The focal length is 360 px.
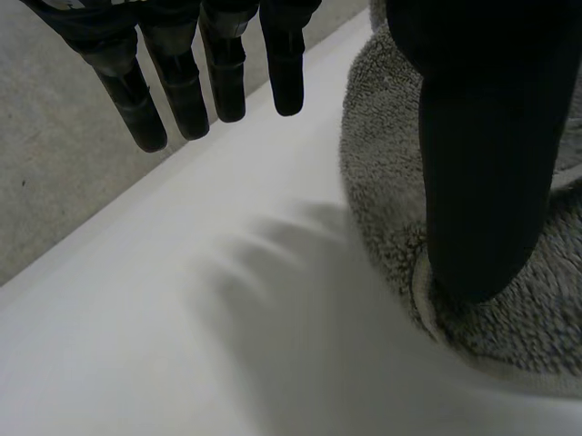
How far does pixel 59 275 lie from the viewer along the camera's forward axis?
47.1 centimetres

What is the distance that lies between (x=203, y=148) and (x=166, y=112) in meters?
0.11

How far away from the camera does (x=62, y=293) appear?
0.43 metres

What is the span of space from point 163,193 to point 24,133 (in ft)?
0.75

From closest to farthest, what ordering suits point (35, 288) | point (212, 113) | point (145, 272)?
point (145, 272) → point (35, 288) → point (212, 113)

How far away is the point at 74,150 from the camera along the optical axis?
56.6 centimetres

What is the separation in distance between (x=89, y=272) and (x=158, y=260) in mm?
114

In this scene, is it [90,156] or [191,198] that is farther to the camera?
[90,156]

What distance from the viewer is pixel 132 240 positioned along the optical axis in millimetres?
457

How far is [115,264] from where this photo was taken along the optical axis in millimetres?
431

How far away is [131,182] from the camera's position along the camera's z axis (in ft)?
2.03

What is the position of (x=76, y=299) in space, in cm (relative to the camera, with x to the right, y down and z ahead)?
(-24.7, 9.0, 40.7)

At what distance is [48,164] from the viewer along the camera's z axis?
0.55 metres

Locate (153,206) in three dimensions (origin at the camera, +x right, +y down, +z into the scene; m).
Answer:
(-0.197, -0.021, 0.507)

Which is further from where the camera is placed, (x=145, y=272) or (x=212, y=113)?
(x=212, y=113)

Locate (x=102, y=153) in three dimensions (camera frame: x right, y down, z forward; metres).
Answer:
(-0.314, -0.113, 0.589)

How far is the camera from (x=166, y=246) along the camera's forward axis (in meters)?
0.41

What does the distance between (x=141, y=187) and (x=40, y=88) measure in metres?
0.20

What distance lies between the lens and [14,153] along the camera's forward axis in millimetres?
524

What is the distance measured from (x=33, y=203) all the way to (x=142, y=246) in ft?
0.82

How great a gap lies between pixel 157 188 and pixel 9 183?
0.21 metres

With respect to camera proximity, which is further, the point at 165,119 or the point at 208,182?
the point at 165,119

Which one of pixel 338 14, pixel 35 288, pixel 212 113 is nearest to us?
pixel 35 288
